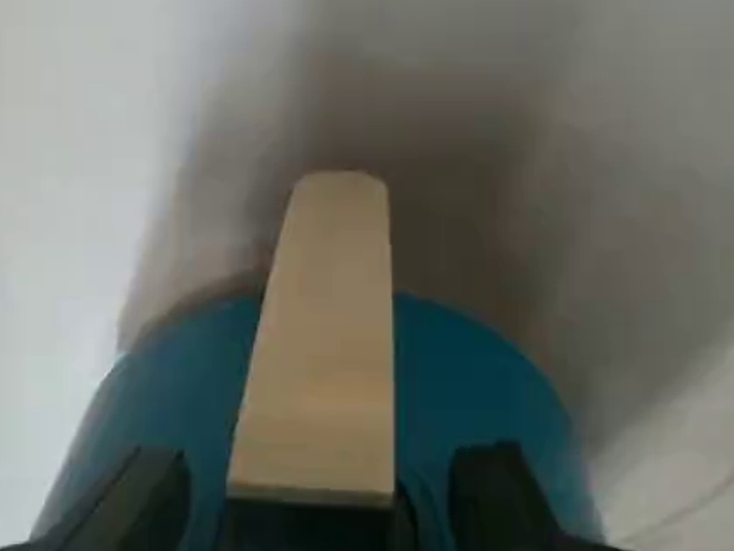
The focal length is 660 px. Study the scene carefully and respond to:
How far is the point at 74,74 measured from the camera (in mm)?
222

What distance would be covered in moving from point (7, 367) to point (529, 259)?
238 millimetres

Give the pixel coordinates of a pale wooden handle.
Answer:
[317, 337]

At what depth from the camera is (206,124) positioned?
0.23m

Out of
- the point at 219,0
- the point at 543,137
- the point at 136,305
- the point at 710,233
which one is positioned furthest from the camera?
the point at 136,305

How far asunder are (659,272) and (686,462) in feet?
0.41

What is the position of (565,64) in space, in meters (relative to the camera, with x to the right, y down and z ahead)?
(0.066, -0.071, 0.218)

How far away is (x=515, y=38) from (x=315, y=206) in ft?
0.28

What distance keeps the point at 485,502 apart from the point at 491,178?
0.15 m

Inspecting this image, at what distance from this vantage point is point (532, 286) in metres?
0.27

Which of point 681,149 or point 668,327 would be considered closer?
point 681,149

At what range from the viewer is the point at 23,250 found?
0.27 metres

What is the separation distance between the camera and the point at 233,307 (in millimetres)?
257

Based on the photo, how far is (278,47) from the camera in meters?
0.22

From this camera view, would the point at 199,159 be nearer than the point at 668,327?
Yes

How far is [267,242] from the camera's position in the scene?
261 mm

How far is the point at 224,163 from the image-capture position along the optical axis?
0.792 ft

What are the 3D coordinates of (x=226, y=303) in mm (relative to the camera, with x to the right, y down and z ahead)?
(-55, 11, 261)
